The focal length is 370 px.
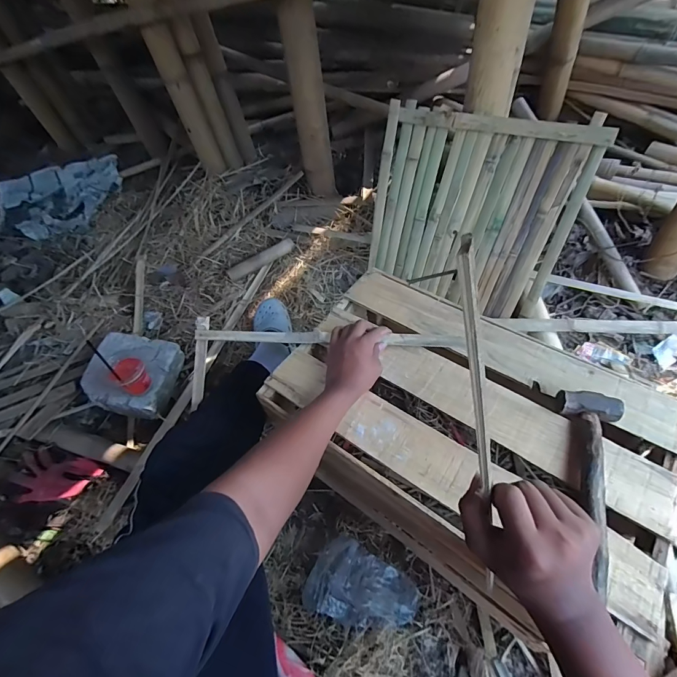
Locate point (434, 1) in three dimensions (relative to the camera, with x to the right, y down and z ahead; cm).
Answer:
(36.6, -129.0, 141.5)

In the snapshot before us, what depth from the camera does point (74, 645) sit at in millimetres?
202

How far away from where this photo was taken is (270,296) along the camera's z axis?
3.738ft

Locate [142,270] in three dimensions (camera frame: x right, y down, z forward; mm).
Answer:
(-648, -227, 1224)

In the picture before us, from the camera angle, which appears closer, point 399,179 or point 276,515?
point 276,515

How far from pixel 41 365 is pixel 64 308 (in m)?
0.186

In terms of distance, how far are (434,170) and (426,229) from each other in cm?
14.5

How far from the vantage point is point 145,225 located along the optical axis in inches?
54.04

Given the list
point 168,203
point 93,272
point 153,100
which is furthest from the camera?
point 153,100

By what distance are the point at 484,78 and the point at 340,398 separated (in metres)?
0.767

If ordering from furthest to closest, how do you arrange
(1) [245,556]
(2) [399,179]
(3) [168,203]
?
1. (3) [168,203]
2. (2) [399,179]
3. (1) [245,556]

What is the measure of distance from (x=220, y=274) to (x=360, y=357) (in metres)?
0.766

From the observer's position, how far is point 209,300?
3.749ft

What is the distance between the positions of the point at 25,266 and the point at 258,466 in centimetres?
145.7

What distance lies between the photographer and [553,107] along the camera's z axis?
131.9cm

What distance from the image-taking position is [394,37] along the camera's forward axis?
1370 mm

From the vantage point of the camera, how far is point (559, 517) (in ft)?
0.964

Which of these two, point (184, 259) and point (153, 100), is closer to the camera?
point (184, 259)

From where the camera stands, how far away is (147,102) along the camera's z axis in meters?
1.551

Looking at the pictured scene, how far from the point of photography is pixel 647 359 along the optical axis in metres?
0.954

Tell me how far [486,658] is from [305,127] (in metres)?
1.372

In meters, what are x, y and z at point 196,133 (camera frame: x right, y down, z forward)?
(-0.504, -0.728, 1.310)
